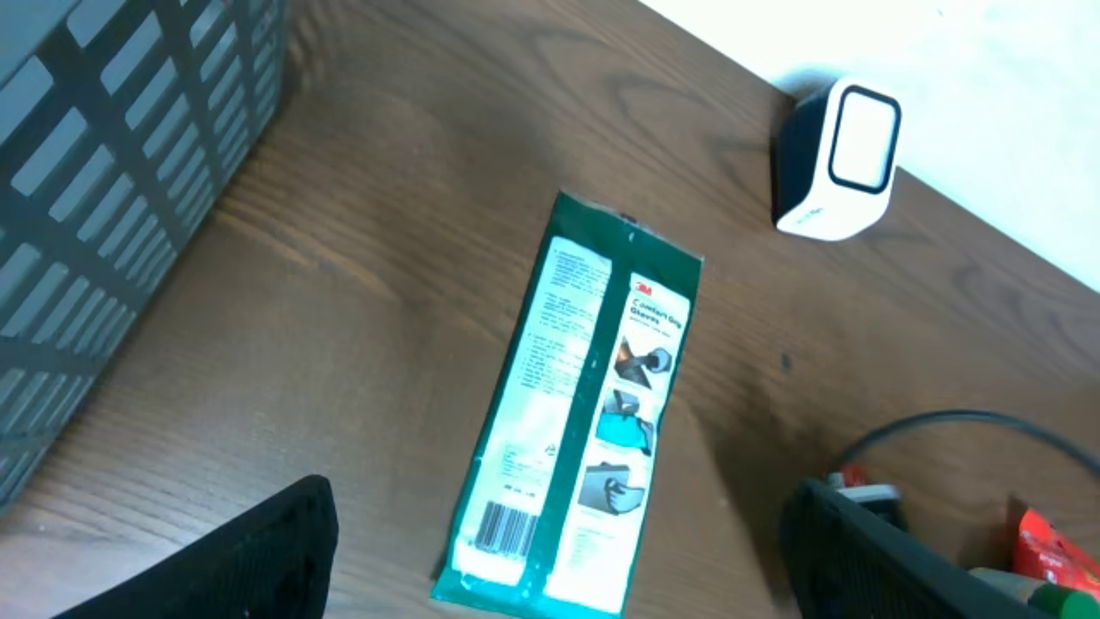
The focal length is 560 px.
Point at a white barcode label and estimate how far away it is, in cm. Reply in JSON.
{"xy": [506, 532], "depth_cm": 36.6}
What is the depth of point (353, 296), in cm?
37.1
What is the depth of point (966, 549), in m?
0.532
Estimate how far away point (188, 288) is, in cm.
33.6
